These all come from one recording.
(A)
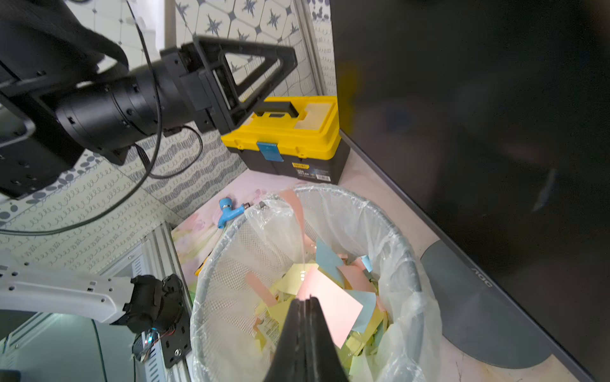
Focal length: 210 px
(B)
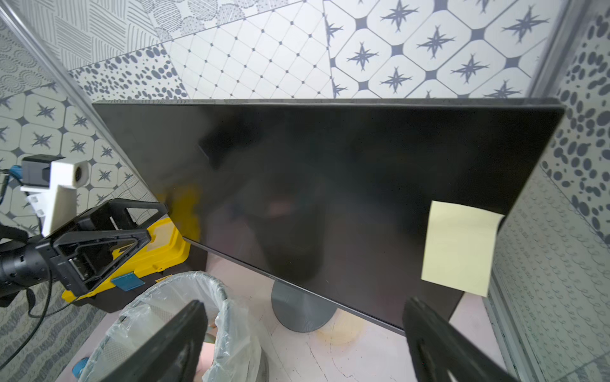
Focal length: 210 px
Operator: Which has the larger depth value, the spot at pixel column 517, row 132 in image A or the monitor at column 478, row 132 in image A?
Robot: the monitor at column 478, row 132 in image A
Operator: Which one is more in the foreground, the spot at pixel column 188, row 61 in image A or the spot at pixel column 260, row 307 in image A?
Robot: the spot at pixel column 188, row 61 in image A
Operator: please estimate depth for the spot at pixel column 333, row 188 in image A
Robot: 27.1 cm
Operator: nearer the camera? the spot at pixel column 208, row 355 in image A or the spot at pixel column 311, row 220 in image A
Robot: the spot at pixel column 208, row 355 in image A
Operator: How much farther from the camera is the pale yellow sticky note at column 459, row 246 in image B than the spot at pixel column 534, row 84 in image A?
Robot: 6.5 cm
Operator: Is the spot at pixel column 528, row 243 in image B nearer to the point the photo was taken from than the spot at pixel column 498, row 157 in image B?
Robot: no
